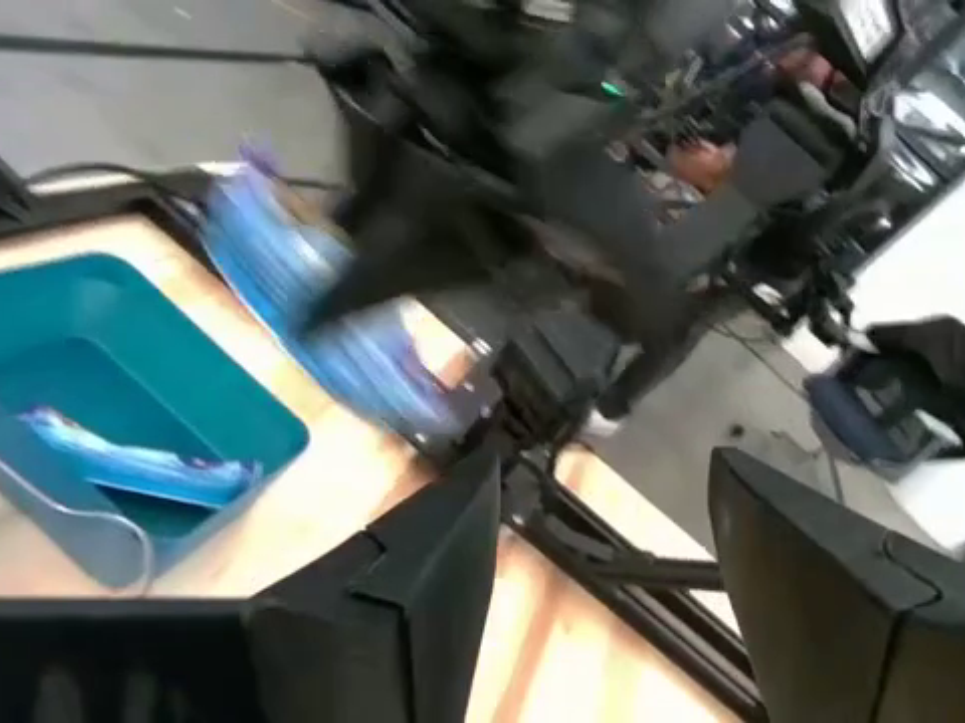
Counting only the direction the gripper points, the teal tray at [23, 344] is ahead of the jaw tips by 28 cm.
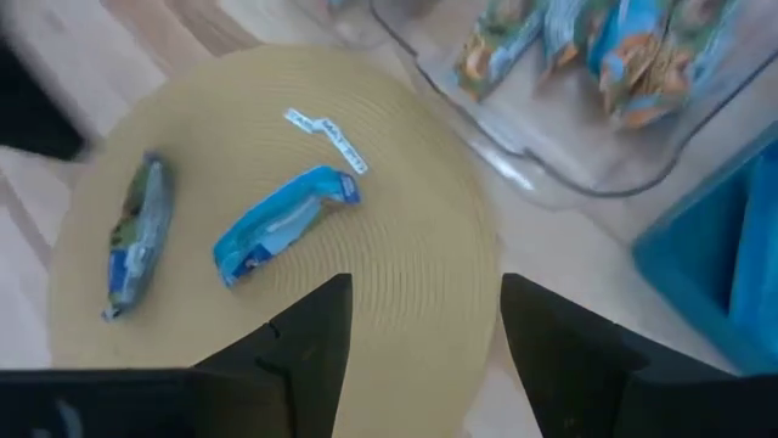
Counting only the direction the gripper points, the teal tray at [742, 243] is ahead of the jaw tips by 11 cm.
